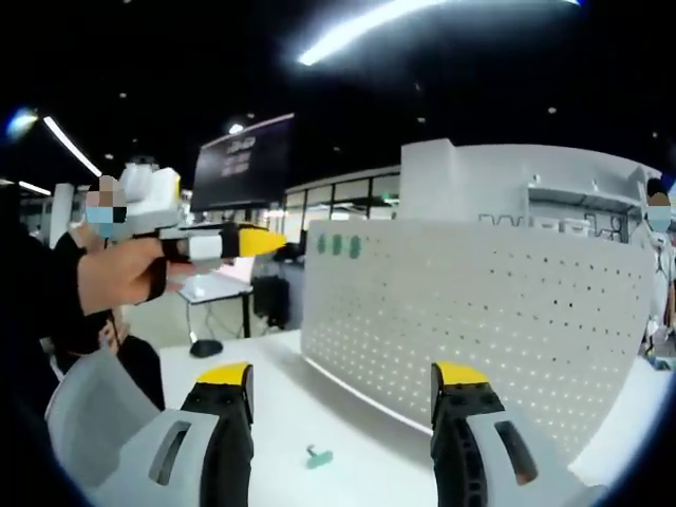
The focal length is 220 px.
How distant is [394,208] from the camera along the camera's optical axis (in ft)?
12.50

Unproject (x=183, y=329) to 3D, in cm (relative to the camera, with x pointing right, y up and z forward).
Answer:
(-186.0, -80.1, 206.3)

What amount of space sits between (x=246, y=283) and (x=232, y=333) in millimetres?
1820

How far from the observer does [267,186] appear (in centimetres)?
68.7

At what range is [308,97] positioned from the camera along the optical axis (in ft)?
6.80

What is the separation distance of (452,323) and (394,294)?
11.3 cm

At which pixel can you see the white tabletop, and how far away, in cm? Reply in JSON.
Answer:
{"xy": [317, 407], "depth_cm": 37.3}

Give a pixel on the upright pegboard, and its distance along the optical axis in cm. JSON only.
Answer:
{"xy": [475, 317], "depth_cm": 26.8}

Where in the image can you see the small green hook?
(318, 457)

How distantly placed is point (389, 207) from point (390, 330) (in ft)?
12.35

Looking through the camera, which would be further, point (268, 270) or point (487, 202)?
point (268, 270)

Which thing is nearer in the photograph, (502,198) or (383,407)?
(383,407)

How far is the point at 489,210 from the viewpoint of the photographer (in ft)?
7.13

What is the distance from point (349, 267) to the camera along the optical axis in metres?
0.45

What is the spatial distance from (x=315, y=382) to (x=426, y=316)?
1.000ft

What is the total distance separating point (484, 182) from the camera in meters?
2.19

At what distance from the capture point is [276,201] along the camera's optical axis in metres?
0.68

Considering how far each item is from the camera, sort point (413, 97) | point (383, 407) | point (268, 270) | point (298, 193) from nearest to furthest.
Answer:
point (383, 407), point (413, 97), point (268, 270), point (298, 193)

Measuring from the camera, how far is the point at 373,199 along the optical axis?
410.4cm

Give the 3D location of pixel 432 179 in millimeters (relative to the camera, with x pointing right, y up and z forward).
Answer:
(1169, 1053, 2569)
